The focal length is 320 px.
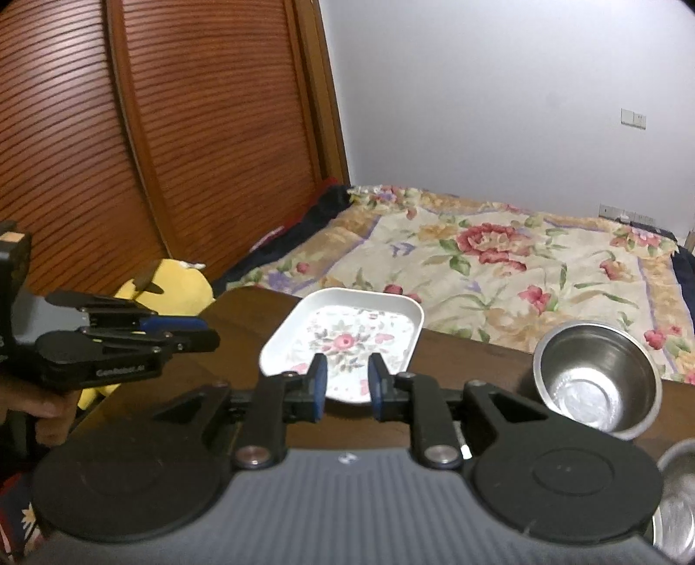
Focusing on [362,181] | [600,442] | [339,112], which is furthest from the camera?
[362,181]

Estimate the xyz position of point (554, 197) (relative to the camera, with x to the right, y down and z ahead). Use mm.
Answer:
(1247, -539, 1625)

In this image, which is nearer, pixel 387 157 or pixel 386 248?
pixel 386 248

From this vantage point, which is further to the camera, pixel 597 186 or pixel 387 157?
pixel 387 157

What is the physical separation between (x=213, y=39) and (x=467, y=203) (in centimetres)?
115.7

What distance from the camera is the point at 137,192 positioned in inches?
27.35

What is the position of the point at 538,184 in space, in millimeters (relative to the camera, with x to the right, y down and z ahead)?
(1143, -614, 1639)

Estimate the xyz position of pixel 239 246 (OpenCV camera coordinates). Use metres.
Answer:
(-0.371, -0.132, 1.024)

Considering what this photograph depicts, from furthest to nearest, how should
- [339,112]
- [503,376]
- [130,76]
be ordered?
1. [339,112]
2. [130,76]
3. [503,376]

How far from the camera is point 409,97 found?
5.745 feet

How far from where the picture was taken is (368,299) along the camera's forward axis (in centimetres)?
37.7

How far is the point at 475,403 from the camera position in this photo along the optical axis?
7.8 cm

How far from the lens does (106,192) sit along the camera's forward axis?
0.62 metres

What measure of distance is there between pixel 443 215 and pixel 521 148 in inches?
36.30

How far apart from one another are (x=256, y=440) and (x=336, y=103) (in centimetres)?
234.4

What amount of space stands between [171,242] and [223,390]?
86.5 centimetres

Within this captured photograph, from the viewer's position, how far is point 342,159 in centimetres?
219.9

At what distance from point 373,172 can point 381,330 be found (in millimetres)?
2063

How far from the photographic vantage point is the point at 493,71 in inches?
54.71

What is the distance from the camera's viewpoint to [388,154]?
81.51 inches

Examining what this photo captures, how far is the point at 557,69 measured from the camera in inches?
46.41

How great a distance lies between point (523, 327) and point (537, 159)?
55.42 inches

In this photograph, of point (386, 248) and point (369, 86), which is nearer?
point (386, 248)
